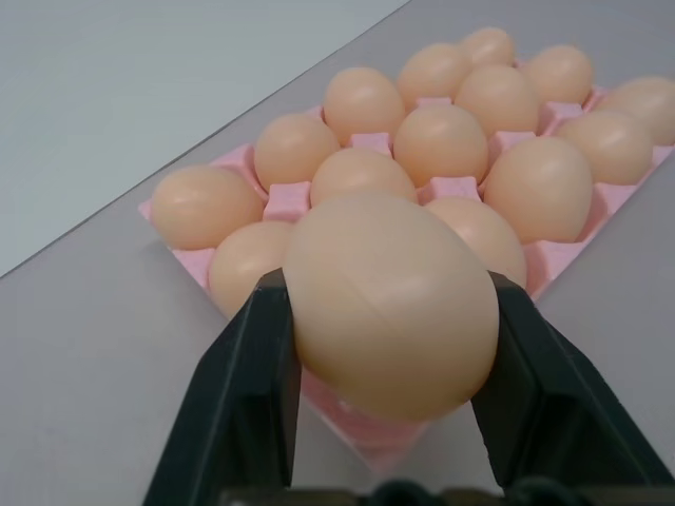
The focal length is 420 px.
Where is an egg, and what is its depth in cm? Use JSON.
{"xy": [392, 297], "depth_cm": 6.8}
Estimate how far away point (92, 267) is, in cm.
19.0
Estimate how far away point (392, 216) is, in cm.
7.9
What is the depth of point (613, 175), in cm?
16.4
